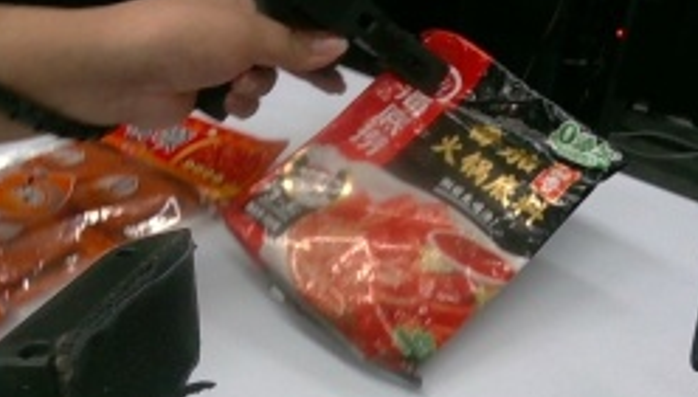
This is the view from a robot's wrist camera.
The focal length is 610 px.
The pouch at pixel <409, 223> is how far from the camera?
Roughly 34.9 cm.
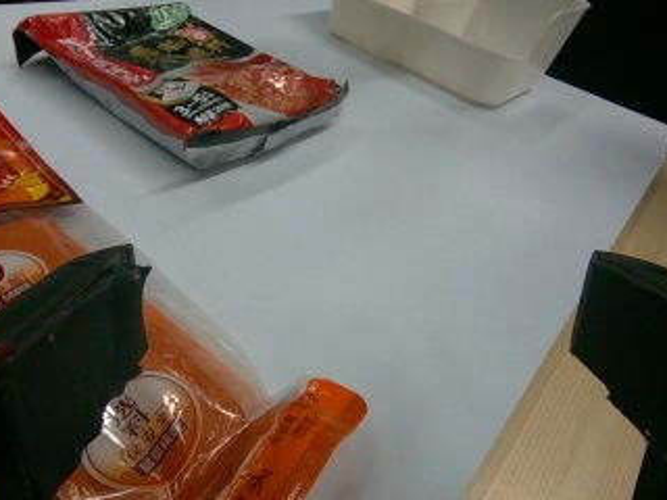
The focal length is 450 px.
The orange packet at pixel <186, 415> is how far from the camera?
Roughly 13.8 cm.
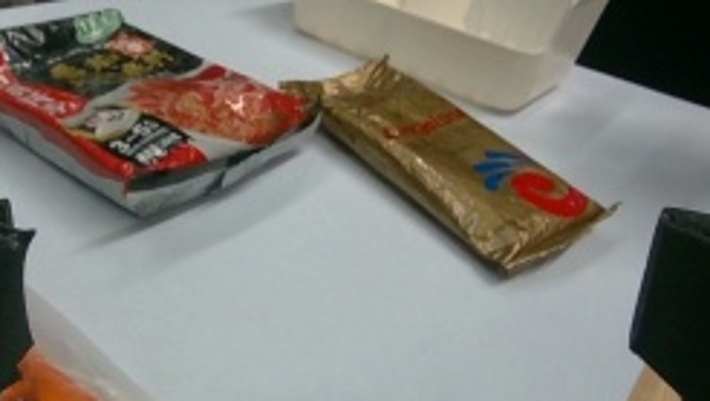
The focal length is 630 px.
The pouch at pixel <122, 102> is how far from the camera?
Roughly 30.4 cm.
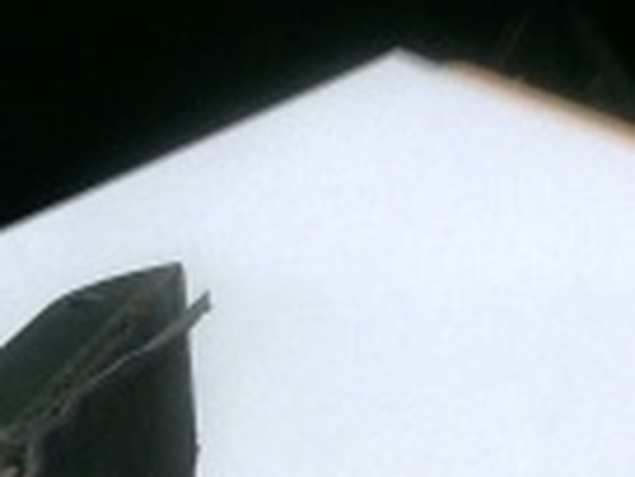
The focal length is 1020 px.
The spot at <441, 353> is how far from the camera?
Roughly 47.3 cm.
